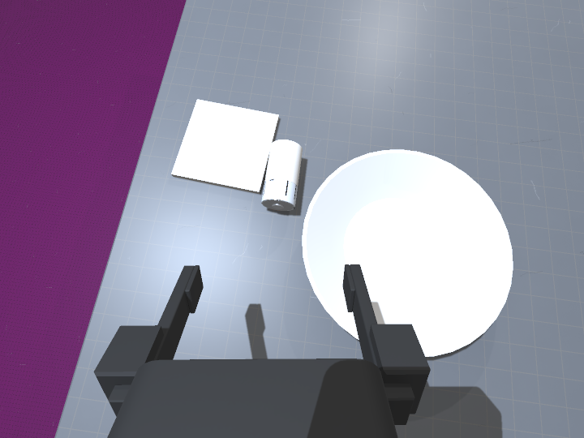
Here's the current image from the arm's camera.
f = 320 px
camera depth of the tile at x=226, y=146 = 27.0 centimetres
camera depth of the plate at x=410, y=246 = 24.9 centimetres
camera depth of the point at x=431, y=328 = 22.1 centimetres
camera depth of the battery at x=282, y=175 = 24.0 centimetres
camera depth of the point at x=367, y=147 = 27.7 centimetres
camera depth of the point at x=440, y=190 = 25.3 centimetres
